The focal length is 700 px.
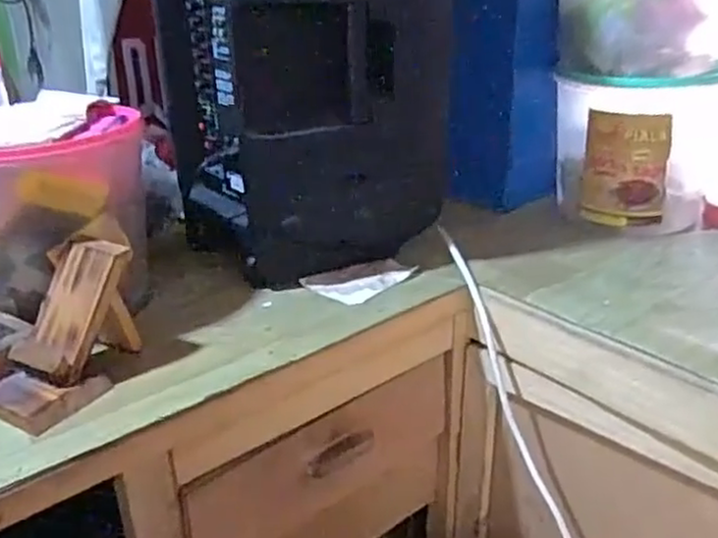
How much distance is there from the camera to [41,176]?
0.78 metres

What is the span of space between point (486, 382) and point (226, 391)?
397mm

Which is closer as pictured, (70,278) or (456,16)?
(70,278)

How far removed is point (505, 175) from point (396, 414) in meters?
0.44

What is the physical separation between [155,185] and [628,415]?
2.361ft

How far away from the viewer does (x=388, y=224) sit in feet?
3.36

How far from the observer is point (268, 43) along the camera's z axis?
837 millimetres

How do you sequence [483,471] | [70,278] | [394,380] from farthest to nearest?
[483,471] → [394,380] → [70,278]

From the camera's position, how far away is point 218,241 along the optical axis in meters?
1.01

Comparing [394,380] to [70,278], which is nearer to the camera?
[70,278]

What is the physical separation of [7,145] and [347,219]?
1.441ft

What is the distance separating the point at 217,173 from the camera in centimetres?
97.2

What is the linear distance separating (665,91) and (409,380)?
1.884ft

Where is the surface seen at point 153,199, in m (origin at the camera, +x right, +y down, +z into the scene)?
(-0.308, -0.104, 1.046)

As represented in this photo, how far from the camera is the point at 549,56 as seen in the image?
110.4 centimetres

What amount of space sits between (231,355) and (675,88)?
29.68 inches

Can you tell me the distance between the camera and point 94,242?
2.489 ft

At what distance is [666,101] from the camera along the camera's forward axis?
1.06 m

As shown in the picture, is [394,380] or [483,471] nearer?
[394,380]

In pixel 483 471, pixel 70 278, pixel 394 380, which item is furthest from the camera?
pixel 483 471

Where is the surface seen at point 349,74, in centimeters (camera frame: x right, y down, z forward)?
(-1.3, -24.9, 90.0)

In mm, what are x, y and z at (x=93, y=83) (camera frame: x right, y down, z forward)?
(-480, -335, 1258)

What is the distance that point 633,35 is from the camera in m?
0.97
